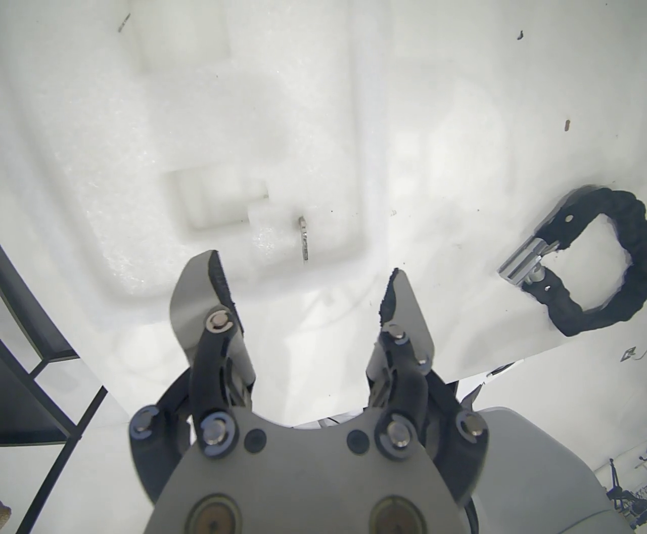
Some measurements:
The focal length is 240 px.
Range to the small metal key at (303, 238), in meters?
0.194m
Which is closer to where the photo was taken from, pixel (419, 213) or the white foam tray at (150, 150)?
the white foam tray at (150, 150)
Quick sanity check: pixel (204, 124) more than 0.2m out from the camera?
nope
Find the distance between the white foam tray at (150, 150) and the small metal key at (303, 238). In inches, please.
4.4in
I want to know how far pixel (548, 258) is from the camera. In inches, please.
9.6in
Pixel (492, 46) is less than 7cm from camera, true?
nope
